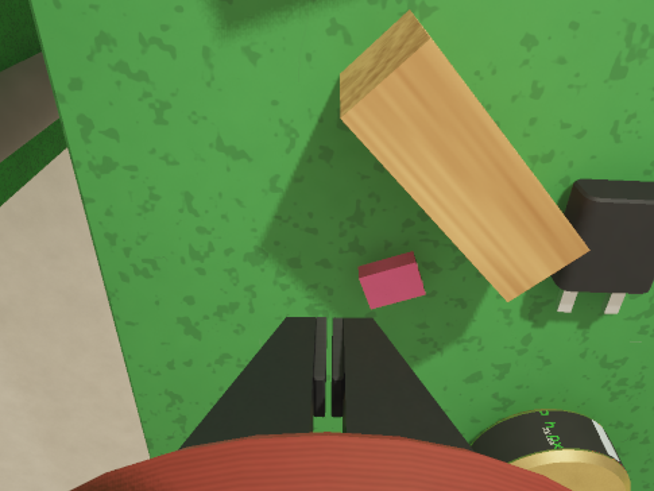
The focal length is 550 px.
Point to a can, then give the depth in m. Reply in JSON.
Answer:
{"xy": [561, 453], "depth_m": 0.269}

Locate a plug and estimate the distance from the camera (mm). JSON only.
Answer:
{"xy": [618, 238], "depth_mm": 217}

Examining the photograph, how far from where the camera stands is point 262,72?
0.681 feet

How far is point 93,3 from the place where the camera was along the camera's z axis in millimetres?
197

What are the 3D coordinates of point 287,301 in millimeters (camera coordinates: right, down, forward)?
(-19, 27, 262)

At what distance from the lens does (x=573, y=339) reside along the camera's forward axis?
27.1 cm

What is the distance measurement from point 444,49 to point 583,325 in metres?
0.154

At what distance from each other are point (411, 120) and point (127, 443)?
4.811ft

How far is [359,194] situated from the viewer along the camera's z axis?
9.15 inches

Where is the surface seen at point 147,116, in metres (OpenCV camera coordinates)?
(-0.069, -0.050, 0.217)

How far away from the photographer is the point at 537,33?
0.651ft

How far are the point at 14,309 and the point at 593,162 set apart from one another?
1.255 m

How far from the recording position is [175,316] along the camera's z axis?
10.53 inches

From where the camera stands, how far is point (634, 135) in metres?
0.217

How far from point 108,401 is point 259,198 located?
1.271 meters

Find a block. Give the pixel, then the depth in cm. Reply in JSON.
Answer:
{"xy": [455, 159], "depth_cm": 16.9}

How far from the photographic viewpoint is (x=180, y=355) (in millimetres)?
281
